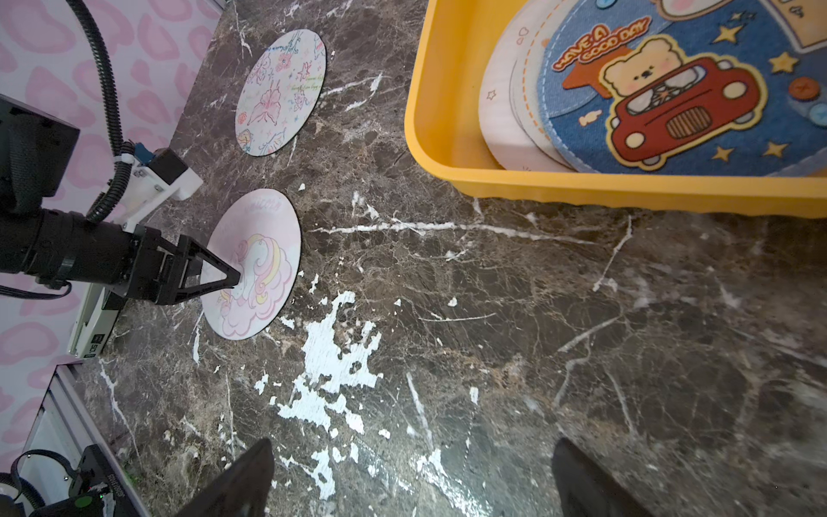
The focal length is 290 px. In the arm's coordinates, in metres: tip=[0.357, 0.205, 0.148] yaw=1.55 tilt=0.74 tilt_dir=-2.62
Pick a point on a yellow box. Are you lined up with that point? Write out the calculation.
Yellow box: pixel (463, 27)
Spot straight below the gripper: (496, 359)
Error right in the image ~ -0.017 m
Error up in the image ~ 0.267 m
Image right, in the arm's axes = (cos(yaw), sin(yaw)) = (cos(1.55), sin(1.55)) = (0.021, 1.000)
Image up, in the arm's axes = (-sin(yaw), cos(yaw)) = (-1.000, 0.021)
Move = error right * image right + error up * image up = -0.017 * (0.021, 1.000) + 0.267 * (-1.000, 0.021) = (-0.267, -0.011) m
Goal = tip + move = (0.357, 0.205) + (-0.267, -0.011) = (0.090, 0.194) m
Length of the move = sqrt((-0.267)**2 + (-0.011)**2) = 0.267 m
Lined up (within 0.02 m)? 0.267 >= 0.02, so no
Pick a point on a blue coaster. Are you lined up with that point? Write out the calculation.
Blue coaster: pixel (679, 87)
Spot straight below the gripper: (496, 359)
Error right in the image ~ 0.122 m
Error up in the image ~ 0.167 m
Image right, in the arm's axes = (cos(yaw), sin(yaw)) = (cos(1.55), sin(1.55)) = (0.021, 1.000)
Image up, in the arm's axes = (-sin(yaw), cos(yaw)) = (-1.000, 0.021)
Move = error right * image right + error up * image up = 0.122 * (0.021, 1.000) + 0.167 * (-1.000, 0.021) = (-0.164, 0.126) m
Goal = tip + move = (0.357, 0.205) + (-0.164, 0.126) = (0.193, 0.331) m
Length of the move = sqrt((-0.164)**2 + 0.126**2) = 0.207 m
Lined up (within 0.02 m)? 0.207 >= 0.02, so no
